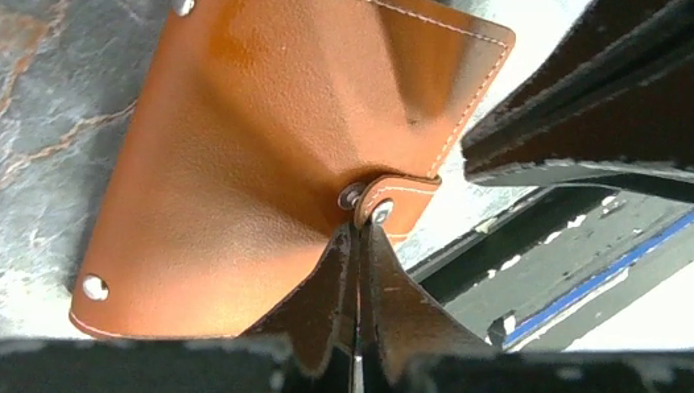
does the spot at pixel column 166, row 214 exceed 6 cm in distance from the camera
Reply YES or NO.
YES.
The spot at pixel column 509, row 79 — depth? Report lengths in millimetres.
166
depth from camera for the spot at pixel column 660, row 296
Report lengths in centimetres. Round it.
34
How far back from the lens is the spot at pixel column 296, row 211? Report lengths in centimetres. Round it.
14
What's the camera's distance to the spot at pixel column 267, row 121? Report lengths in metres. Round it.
0.12
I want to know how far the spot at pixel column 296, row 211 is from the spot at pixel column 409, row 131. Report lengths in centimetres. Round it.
3
